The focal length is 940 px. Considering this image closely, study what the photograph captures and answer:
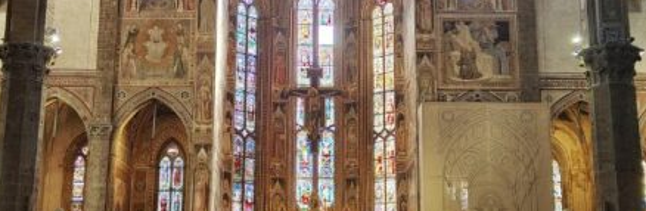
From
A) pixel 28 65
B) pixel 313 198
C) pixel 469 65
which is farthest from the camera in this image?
pixel 313 198

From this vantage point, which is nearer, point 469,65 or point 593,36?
point 593,36

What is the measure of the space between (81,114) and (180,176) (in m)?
6.67

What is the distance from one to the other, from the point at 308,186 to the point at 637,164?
18962 millimetres

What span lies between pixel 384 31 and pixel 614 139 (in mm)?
18675

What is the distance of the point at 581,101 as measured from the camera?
2825 cm

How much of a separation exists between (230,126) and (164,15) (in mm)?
5831

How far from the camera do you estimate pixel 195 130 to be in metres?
28.5

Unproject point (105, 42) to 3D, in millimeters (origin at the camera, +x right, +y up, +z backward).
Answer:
(-6658, 1941, -28755)

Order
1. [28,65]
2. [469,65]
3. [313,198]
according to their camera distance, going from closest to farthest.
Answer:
1. [28,65]
2. [469,65]
3. [313,198]

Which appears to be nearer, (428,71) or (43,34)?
(43,34)

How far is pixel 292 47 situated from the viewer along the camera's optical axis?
36.6 metres

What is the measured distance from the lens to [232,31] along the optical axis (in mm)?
34538

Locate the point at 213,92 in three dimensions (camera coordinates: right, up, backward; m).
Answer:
(-3.38, 0.41, -28.89)

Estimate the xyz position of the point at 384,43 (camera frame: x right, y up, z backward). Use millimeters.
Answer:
(2325, 2354, -35693)

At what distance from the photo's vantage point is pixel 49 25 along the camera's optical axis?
66.1ft

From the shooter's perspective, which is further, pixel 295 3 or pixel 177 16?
pixel 295 3

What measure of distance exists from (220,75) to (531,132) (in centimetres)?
1036

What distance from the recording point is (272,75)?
36.0 metres

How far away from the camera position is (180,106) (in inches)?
1138

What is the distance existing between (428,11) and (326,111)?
337 inches

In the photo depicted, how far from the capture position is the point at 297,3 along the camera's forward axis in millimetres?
37228

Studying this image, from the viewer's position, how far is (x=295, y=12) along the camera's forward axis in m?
37.1
